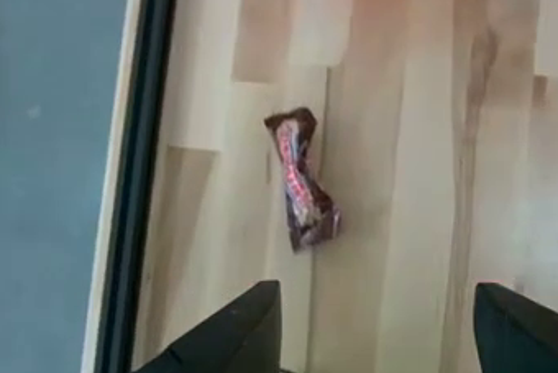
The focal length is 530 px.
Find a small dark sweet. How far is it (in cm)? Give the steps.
Position in the image: (314, 214)
Edges: (289, 111), (318, 241)
Size in pixels = sqrt((318 - 289)^2 + (241 - 111)^2) = 133 px
Actual size: about 9.3 cm
Depth = focal length * actual size / size in pixels = 530 * 9.3 / 133 = 37.1 cm
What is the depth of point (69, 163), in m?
1.347
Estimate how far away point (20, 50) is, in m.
1.400
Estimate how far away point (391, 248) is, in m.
0.375
